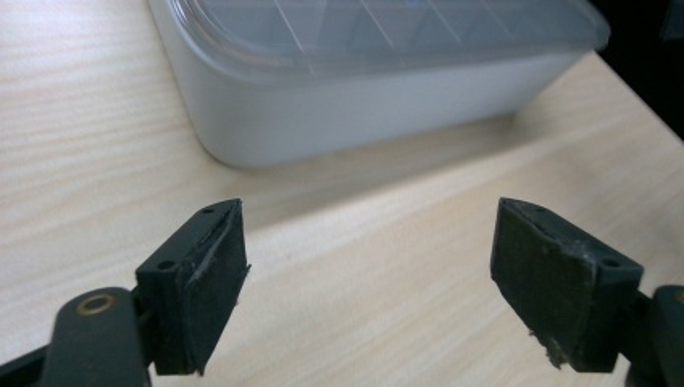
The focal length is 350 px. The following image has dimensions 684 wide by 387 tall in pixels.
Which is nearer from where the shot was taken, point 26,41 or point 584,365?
point 584,365

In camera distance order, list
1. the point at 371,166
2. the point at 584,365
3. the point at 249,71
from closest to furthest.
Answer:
the point at 584,365 → the point at 249,71 → the point at 371,166

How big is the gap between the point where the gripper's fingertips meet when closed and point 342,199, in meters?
0.11

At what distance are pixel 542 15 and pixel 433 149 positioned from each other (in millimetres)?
134

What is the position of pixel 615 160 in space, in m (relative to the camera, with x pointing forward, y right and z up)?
(0.352, 0.277, 0.034)

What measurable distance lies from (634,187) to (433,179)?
236 millimetres

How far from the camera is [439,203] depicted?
0.24 metres

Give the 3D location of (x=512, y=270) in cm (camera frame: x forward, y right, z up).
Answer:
(8.8, 4.3, -1.9)

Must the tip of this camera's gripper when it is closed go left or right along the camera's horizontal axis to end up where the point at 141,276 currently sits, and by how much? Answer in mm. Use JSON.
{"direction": "left", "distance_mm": 46}

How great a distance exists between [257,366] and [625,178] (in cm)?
37.8

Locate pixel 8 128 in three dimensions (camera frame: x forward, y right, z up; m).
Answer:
(0.175, -0.167, 0.033)

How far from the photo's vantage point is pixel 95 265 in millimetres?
159

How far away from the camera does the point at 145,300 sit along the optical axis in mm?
65

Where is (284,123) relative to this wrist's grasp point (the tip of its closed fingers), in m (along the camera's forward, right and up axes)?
(0.060, -0.038, 0.042)

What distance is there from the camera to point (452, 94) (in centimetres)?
22.9

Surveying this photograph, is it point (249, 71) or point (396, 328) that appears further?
point (396, 328)

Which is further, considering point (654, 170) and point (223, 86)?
point (654, 170)

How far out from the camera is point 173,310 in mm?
65

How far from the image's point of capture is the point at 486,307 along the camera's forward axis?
217 mm

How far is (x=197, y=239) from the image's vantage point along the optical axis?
7.4 centimetres

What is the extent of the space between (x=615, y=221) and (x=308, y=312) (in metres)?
0.29

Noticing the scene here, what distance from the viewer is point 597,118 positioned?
0.38 metres

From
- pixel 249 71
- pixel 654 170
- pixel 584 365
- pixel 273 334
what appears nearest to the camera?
pixel 584 365

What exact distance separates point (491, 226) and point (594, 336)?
0.635 ft

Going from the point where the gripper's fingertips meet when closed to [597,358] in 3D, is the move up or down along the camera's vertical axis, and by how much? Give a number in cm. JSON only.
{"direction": "down", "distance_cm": 2.5}

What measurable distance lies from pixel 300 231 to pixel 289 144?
0.163 feet

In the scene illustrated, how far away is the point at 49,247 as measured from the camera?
0.16 metres
